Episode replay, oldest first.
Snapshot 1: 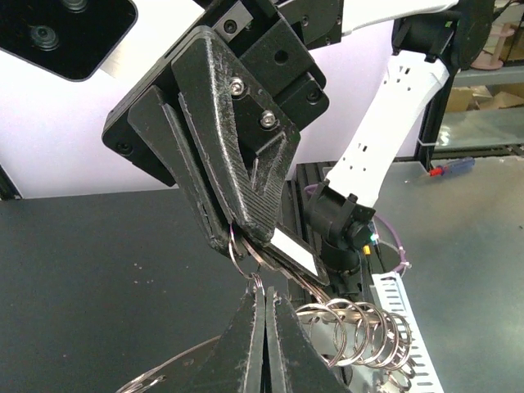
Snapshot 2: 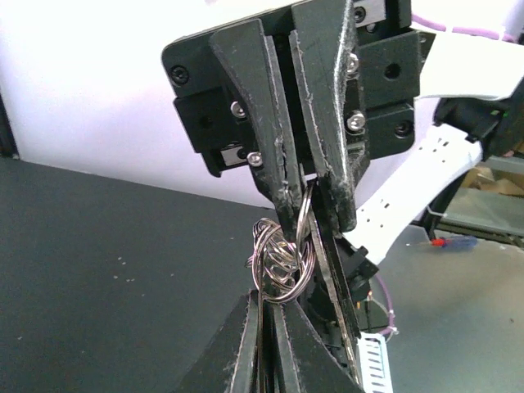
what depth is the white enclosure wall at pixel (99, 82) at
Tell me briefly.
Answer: The depth is 0.666m.
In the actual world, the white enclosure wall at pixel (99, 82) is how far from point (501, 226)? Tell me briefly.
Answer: Around 2.468m.
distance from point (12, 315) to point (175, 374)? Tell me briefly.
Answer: Looks like 0.236m.
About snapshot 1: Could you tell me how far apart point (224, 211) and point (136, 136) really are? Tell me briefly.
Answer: approx 0.079m
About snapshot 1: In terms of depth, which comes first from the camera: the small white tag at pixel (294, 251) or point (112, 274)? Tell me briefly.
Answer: The small white tag at pixel (294, 251) is nearer the lens.
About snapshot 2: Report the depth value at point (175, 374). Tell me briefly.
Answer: 0.397m, roughly.
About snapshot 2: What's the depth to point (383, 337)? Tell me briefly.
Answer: The depth is 0.486m.
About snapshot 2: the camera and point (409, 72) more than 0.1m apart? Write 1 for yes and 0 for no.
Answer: 1
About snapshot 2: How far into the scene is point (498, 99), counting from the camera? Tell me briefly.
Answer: Approximately 0.363m.
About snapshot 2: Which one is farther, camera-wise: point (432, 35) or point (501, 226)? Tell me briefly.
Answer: Point (501, 226) is the more distant one.
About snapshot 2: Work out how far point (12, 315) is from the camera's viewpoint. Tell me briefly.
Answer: Point (12, 315) sits about 0.425m away.
